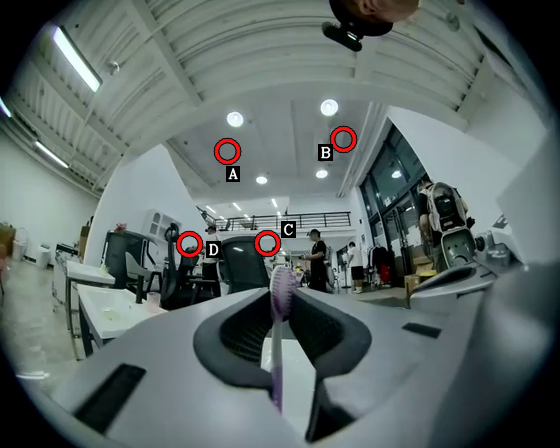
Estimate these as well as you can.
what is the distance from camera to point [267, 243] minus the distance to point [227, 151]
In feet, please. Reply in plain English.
Along the optical axis, point [267, 243] is offset behind point [227, 151] by 6.3 ft.
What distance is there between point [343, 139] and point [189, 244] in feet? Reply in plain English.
The actual distance between point [343, 139] and point [189, 244] is close to 22.3 ft.
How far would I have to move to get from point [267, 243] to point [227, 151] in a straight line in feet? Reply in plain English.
Straight-line distance, point [267, 243] to point [227, 151]: 16.3 ft.
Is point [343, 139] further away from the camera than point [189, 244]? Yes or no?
Yes
